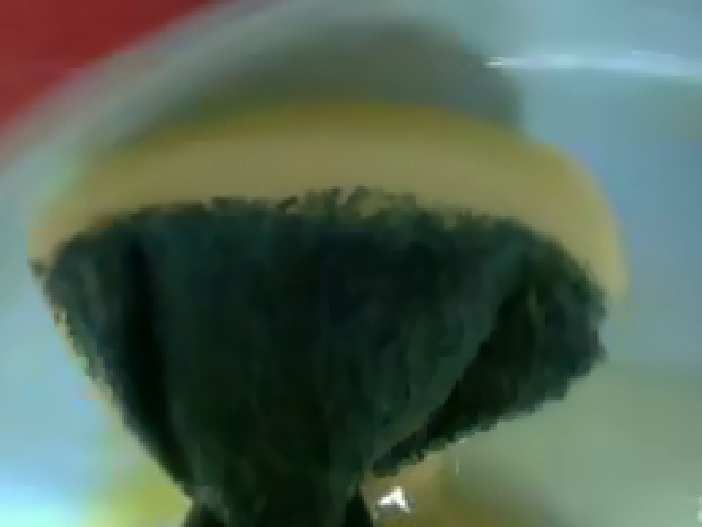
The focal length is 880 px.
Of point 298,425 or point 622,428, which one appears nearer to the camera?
point 298,425

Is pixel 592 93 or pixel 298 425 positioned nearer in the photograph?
pixel 298 425

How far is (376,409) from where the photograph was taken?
0.276 feet

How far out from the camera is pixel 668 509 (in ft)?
0.38

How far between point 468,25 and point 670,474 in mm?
61

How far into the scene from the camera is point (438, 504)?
11.2 centimetres

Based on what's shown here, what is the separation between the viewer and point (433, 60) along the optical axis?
101 millimetres

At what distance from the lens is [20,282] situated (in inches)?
3.94

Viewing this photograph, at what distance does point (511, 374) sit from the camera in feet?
0.33

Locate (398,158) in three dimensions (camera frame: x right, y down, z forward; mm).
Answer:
(5, -12, 97)

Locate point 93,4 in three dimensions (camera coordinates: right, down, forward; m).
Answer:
(-0.030, -0.030, 0.097)

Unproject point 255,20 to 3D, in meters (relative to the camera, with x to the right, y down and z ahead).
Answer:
(-0.011, -0.028, 0.098)

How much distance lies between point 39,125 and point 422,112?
0.04 m

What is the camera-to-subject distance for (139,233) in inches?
3.58

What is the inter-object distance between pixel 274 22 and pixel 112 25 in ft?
0.06

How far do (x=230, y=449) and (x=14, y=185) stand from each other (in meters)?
0.04

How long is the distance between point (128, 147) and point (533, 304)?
4.9cm

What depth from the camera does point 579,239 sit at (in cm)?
10.3

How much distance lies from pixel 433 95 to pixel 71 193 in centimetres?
4.3

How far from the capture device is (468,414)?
0.10 m
